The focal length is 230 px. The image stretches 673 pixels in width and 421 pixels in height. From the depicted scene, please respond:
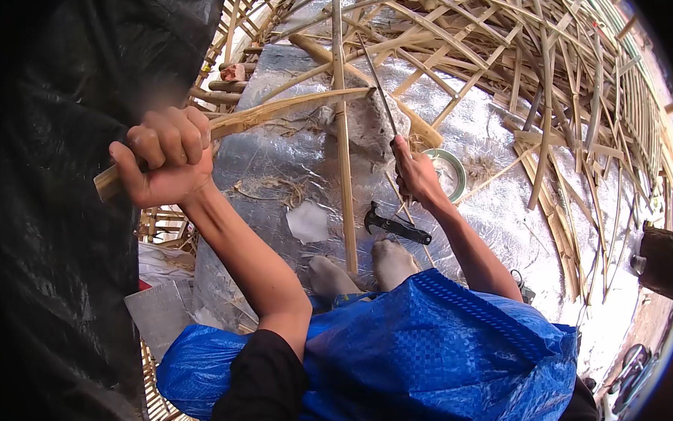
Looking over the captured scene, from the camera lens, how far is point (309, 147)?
0.56 metres

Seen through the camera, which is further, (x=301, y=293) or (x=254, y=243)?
(x=301, y=293)

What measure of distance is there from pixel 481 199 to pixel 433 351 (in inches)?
18.90

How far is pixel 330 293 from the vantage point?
51.5 centimetres

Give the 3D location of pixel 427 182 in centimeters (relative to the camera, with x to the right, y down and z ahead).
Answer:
(14.7, -4.5, 34.9)

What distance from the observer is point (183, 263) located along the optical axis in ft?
3.79

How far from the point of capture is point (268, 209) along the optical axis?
0.58 m

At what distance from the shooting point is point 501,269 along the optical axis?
0.28m

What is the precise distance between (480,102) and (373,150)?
1.148 feet

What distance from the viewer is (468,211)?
471mm

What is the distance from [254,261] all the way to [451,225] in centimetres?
29.4

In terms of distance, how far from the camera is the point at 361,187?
1.738ft

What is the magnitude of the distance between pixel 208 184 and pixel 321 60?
535mm

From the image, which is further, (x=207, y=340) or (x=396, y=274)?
(x=396, y=274)

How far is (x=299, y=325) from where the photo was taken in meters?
0.31

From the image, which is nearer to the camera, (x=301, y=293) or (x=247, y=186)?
(x=301, y=293)

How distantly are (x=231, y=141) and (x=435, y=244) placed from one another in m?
0.63

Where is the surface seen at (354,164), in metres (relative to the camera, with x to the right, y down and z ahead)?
(0.043, -0.110, 0.537)

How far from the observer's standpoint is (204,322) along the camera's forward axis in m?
0.63

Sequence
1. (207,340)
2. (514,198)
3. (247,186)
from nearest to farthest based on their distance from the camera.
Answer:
(207,340) → (514,198) → (247,186)

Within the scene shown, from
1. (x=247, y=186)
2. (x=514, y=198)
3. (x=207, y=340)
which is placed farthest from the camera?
(x=247, y=186)

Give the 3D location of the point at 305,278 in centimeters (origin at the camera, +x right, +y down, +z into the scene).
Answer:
(-8.1, 17.6, 56.6)

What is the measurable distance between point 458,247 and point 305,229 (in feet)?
1.16
